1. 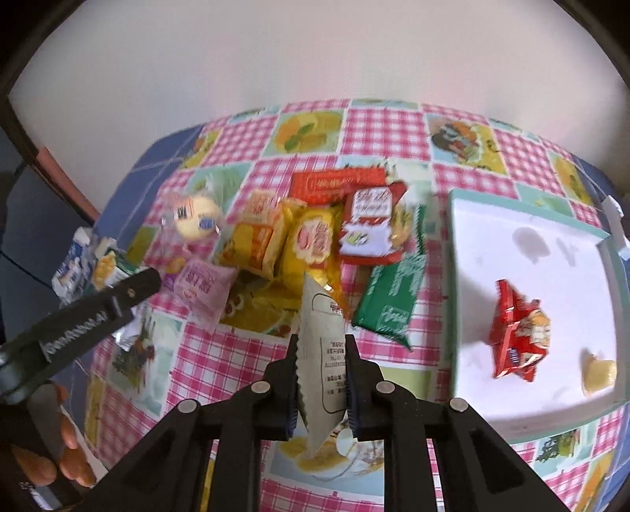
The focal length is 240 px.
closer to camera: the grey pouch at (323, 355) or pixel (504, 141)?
grey pouch at (323, 355)
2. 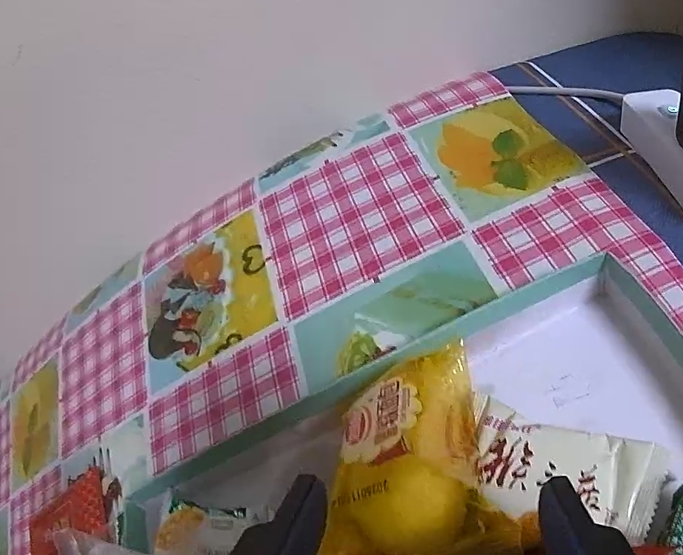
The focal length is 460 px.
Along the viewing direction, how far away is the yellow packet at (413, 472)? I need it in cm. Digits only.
12.1
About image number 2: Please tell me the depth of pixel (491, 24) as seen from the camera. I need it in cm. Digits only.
34.4
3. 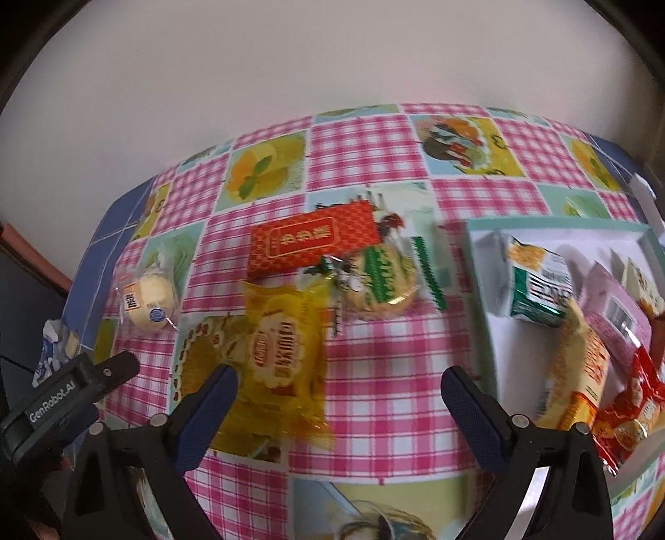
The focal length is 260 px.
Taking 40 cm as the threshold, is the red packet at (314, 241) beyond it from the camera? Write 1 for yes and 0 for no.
0
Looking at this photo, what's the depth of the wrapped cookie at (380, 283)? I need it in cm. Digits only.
16.4
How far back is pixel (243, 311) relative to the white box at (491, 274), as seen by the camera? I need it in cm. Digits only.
5.3
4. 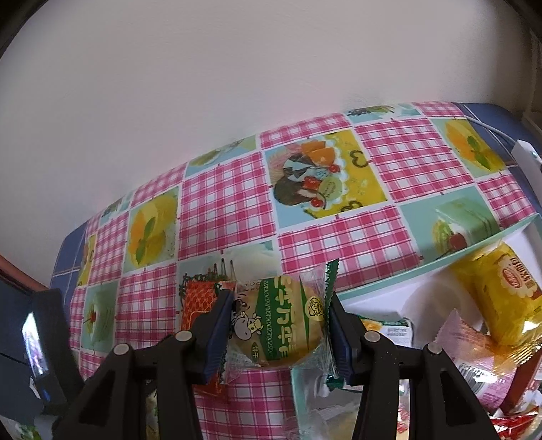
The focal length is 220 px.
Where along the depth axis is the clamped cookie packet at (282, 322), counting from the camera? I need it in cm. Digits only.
8.7
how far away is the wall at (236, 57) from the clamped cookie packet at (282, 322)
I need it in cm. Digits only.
28.5
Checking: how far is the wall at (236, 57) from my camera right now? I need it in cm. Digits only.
21.7
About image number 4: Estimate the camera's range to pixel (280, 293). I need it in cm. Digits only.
9.7
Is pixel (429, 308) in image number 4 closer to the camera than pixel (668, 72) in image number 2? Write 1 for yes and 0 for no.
1
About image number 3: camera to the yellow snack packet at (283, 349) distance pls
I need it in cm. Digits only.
13.3
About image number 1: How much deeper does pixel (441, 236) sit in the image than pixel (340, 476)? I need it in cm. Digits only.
7.6
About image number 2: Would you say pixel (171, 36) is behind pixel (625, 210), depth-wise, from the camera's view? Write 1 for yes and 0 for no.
1
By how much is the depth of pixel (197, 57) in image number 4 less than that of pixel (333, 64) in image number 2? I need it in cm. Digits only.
13.9
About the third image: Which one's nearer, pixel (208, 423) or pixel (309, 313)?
pixel (208, 423)
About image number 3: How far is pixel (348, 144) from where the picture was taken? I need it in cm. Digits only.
26.1
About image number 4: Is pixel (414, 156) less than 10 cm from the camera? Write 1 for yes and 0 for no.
0
